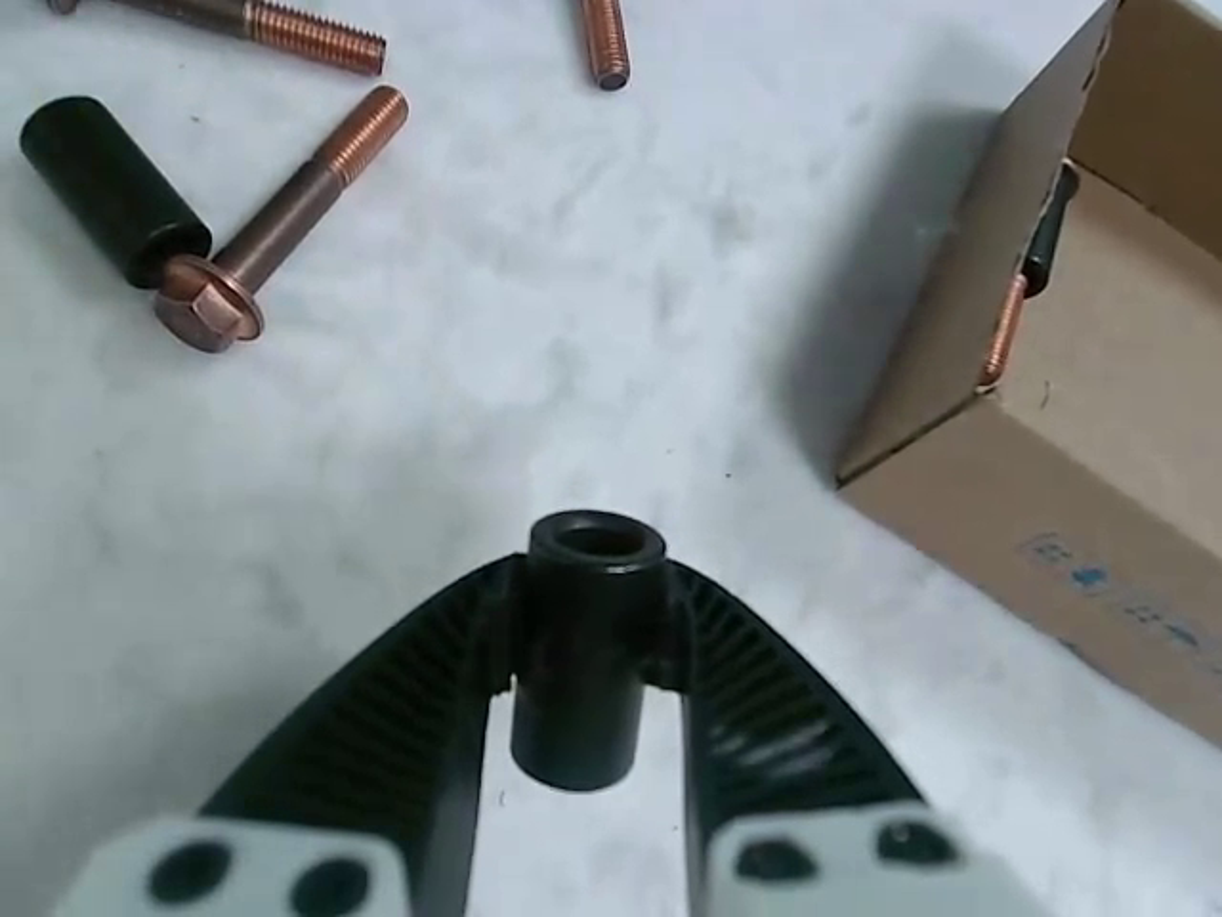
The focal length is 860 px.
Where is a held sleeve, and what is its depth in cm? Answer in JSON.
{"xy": [583, 679], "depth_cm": 12.0}
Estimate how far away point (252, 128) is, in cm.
18.9
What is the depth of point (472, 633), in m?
0.11
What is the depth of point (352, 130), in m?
0.19
